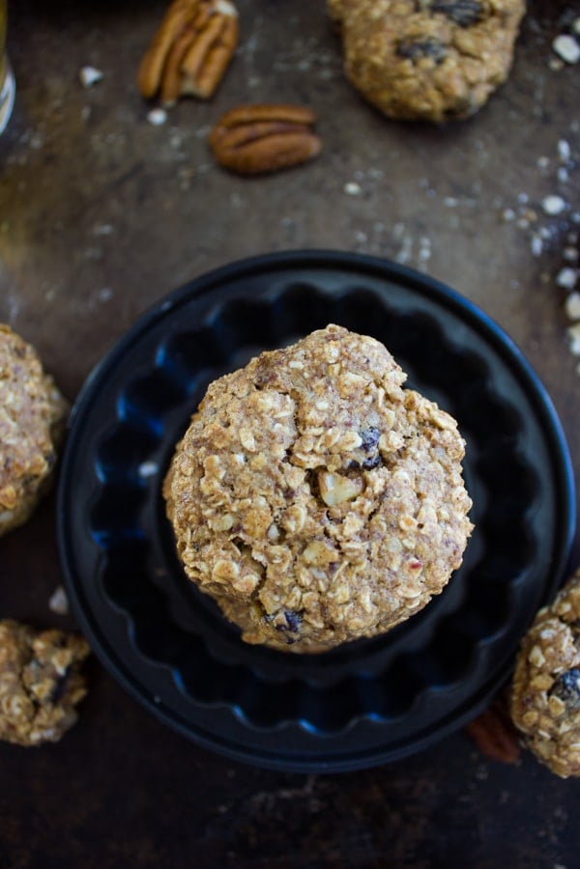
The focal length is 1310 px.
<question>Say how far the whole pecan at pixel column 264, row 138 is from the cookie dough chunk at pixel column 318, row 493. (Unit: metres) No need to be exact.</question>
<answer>Around 0.14 metres.</answer>
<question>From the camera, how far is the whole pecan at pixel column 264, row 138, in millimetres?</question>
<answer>I'd estimate 375 millimetres.</answer>
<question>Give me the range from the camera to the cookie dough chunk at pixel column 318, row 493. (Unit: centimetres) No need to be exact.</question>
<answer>I'd estimate 28 centimetres.</answer>
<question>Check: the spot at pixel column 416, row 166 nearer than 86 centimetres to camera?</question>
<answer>yes</answer>
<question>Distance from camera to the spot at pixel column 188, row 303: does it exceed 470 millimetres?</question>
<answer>no</answer>
